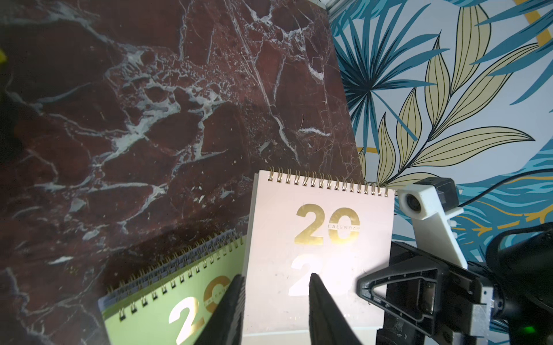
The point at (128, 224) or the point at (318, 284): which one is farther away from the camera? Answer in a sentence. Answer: Of the point at (128, 224) and the point at (318, 284), the more distant from the viewpoint is the point at (128, 224).
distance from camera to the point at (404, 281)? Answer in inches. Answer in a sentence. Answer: The point at (404, 281) has a depth from the camera of 8.3 inches.
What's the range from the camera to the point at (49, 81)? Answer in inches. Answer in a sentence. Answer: Measured from the camera, the point at (49, 81) is 7.7 inches away.
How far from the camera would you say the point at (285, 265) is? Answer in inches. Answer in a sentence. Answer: The estimated depth of the point at (285, 265) from the camera is 7.0 inches.
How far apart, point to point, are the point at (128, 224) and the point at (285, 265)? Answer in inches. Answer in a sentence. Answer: In the real scene, the point at (128, 224) and the point at (285, 265) are separated by 7.3 inches, point to point.
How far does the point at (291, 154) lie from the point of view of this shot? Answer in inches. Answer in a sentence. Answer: The camera is separated from the point at (291, 154) by 16.2 inches.
